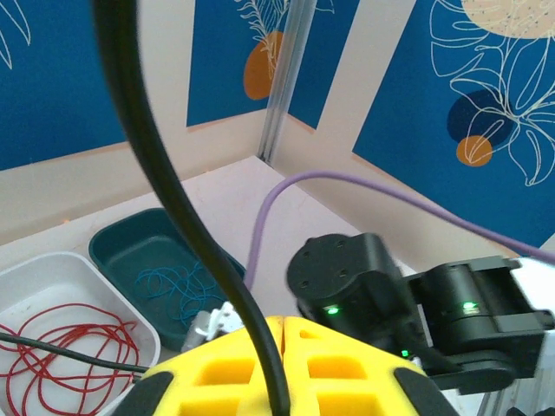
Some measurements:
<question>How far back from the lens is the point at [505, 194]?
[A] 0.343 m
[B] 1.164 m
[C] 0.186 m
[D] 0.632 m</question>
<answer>D</answer>
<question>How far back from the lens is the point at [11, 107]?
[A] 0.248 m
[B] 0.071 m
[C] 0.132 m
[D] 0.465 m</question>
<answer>D</answer>
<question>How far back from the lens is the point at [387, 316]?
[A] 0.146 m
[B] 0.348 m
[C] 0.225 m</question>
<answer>C</answer>
